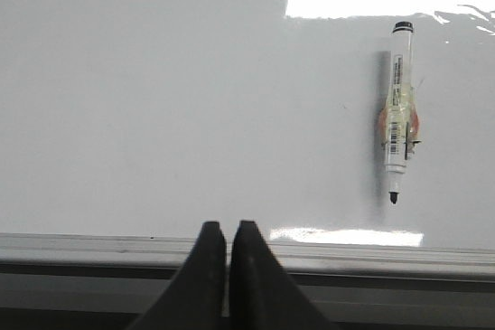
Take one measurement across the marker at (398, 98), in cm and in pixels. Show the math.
Actual size: about 13.0 cm
Opposite edges: (398, 23), (398, 193)
Apparent size = 193 - 23 = 170 px
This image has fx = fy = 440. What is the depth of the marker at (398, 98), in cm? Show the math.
Depth = focal length * actual size / apparent size = 440 * 13.0 / 170 = 33.6 cm
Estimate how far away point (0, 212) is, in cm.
32.9
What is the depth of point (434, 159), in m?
0.337
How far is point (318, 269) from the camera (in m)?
0.312
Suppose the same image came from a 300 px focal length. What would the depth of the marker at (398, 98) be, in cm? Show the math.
Depth = focal length * actual size / apparent size = 300 * 13.0 / 170 = 22.9 cm
